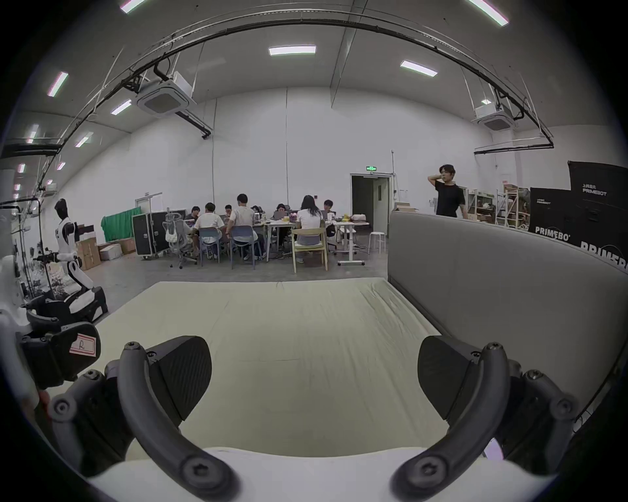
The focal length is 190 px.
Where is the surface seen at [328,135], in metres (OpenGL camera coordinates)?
(0.510, 3.953, -5.552)

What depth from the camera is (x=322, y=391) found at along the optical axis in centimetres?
48.4

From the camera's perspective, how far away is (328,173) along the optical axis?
19.256 feet

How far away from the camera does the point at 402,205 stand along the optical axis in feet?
19.971

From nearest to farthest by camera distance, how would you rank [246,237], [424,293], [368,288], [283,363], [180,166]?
[283,363], [424,293], [368,288], [246,237], [180,166]

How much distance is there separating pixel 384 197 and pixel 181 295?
690.4 cm

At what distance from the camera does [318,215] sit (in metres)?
2.969

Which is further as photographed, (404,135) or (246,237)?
(404,135)

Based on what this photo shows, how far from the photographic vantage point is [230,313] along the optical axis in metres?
0.937

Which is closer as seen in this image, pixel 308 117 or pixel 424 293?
pixel 424 293

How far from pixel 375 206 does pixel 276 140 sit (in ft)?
14.646

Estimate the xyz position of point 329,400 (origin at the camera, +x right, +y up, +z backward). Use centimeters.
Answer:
(4.8, -45.3, -44.9)

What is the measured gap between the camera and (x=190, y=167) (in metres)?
5.404

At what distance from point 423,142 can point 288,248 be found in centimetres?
659.8

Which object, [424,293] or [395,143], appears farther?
[395,143]

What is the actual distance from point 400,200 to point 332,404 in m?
7.000

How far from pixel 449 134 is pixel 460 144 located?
755mm

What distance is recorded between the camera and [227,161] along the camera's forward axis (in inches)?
216.65

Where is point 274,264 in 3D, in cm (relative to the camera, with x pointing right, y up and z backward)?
(-75.5, -24.6, -355.3)

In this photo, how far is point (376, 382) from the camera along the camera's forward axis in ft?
1.625

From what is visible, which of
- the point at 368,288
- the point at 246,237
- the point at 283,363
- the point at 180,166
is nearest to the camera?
the point at 283,363

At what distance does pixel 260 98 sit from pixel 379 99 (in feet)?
14.480

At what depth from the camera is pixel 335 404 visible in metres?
0.432
